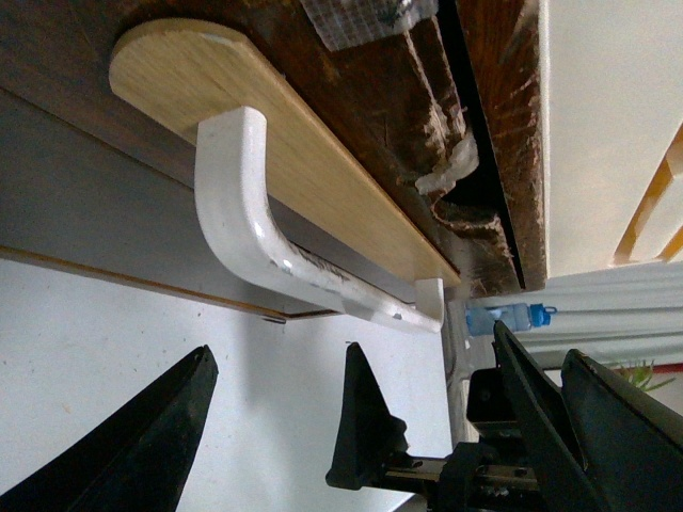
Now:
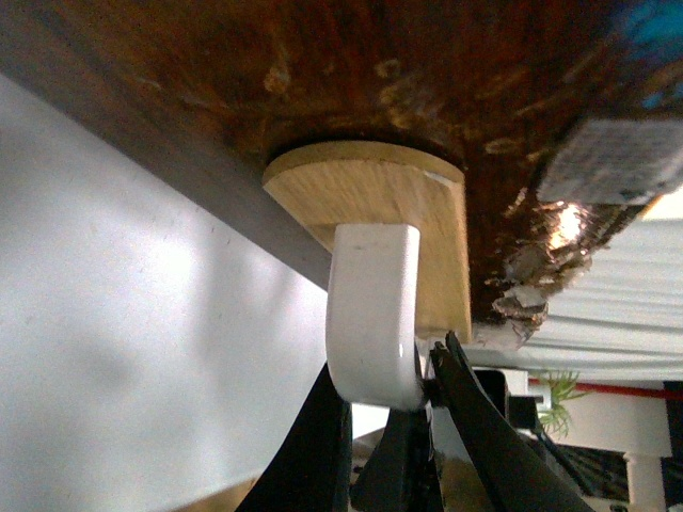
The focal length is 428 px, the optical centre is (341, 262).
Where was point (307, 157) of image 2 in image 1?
moved
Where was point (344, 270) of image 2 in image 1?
moved
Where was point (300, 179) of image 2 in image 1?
moved
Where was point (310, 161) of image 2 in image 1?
moved
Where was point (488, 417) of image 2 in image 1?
on the gripper
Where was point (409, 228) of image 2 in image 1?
moved
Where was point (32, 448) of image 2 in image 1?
out of view
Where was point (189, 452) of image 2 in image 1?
out of view
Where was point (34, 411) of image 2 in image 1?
out of view
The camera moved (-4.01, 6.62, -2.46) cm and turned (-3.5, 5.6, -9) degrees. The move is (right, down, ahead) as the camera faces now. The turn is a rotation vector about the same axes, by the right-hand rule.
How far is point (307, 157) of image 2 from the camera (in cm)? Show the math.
In image 1: it moved, so can't triangulate
Estimated depth: about 6.3 cm
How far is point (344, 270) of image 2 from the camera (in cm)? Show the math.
In image 1: it moved, so can't triangulate
Estimated depth: about 7.0 cm
